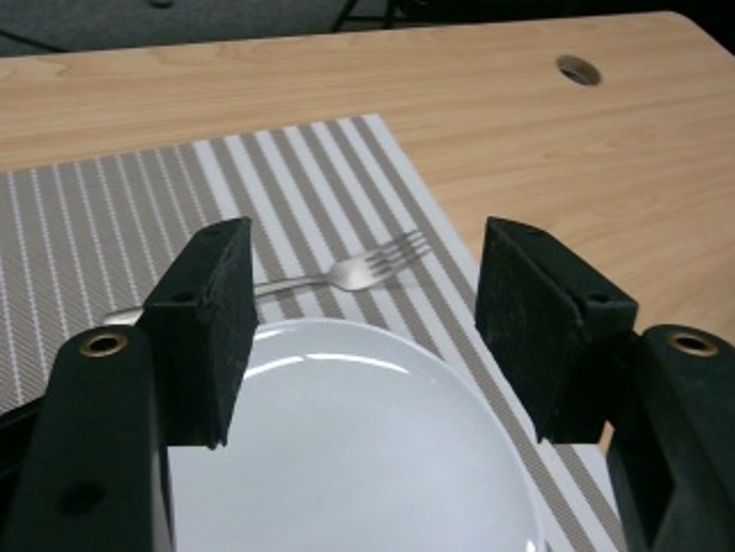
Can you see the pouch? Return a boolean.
False
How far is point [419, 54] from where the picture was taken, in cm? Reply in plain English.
Close to 47.4 centimetres.
